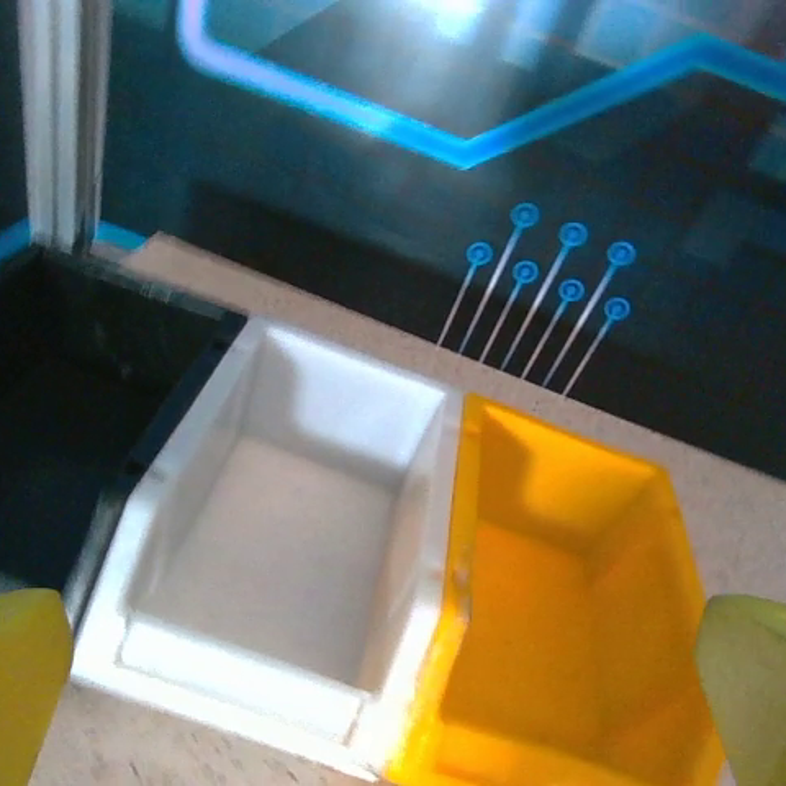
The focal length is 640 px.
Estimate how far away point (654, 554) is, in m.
0.317
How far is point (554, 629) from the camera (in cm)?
33.6
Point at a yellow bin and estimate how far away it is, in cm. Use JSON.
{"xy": [559, 680], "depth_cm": 31.3}
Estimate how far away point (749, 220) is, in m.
0.422
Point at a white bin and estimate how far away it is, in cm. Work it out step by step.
Location: (264, 606)
Endpoints: (224, 728), (353, 352)
Apparent size = √((353 - 224)² + (728 - 352)²) = 398 px
Physical size ≈ 18.5 cm
Distance from the camera = focal length · physical size / apparent size = 640 · 18.5 / 398 = 29.7 cm
